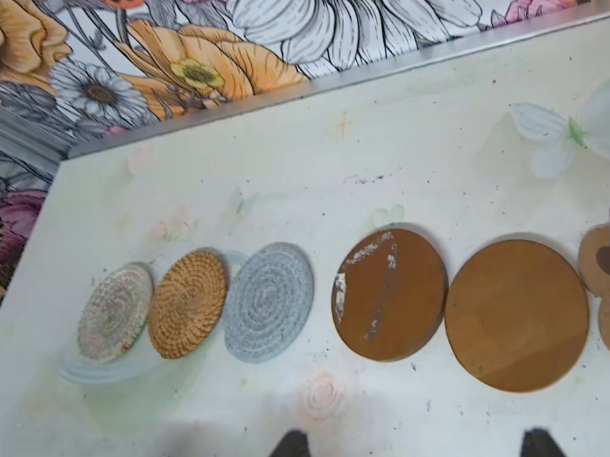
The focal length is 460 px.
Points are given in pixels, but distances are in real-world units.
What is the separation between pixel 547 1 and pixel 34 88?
707 mm

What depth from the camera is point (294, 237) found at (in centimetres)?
49.8

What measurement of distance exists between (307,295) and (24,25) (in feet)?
1.558

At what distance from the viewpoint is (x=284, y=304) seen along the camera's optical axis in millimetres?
464

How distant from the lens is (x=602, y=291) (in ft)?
0.975

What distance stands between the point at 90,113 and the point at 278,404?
0.557 metres

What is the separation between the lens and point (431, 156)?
43.5 cm

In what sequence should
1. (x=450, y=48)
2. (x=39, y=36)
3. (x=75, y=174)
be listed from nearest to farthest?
(x=450, y=48) < (x=39, y=36) < (x=75, y=174)

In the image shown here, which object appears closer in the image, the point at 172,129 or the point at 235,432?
the point at 235,432

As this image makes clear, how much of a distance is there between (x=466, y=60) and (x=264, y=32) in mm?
243

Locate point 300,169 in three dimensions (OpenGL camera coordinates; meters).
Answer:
(0.001, 0.063, -0.531)

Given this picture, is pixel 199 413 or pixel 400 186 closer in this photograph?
pixel 400 186

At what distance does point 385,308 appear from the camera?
0.394m

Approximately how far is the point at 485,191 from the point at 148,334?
0.396m

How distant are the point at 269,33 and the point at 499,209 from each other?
1.125 feet

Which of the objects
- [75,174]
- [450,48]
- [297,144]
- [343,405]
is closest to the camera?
[343,405]

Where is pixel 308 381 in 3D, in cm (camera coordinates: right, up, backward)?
(0.9, -12.6, -42.6)

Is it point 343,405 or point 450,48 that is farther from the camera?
point 450,48

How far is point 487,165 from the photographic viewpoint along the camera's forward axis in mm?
395

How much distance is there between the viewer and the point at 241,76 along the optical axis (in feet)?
2.081

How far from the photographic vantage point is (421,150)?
44.5cm

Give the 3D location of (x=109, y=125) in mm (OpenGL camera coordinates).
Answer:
(-292, 157, -808)

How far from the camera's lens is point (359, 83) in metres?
0.532
